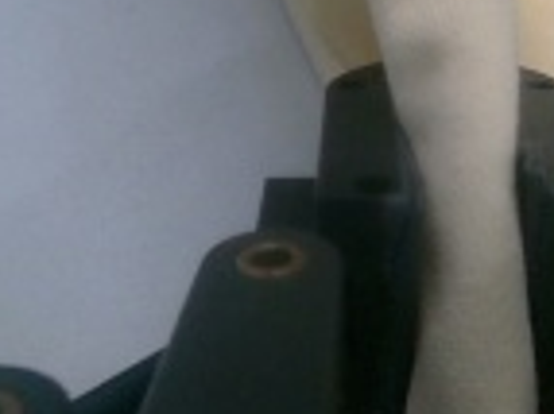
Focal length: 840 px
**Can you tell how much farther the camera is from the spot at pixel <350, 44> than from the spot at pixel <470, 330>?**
The spot at pixel <350, 44> is more remote from the camera than the spot at pixel <470, 330> by 0.8 inches.

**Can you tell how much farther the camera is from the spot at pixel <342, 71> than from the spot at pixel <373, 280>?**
The spot at pixel <342, 71> is more remote from the camera than the spot at pixel <373, 280> by 0.8 inches.

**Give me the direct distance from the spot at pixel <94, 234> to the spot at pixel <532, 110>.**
Taking depth into account, the spot at pixel <94, 234> and the spot at pixel <532, 110> are 2.2 inches apart.

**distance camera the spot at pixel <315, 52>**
The spot at pixel <315, 52> is at a depth of 4.4 inches.

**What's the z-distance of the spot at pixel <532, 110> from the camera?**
The camera is separated from the spot at pixel <532, 110> by 3.8 inches.

